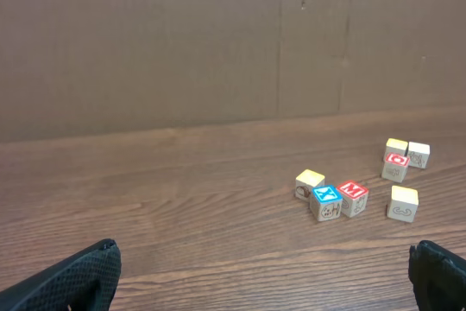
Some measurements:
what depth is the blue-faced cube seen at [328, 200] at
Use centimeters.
33.8cm
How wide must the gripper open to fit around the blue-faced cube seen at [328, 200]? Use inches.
1.5in
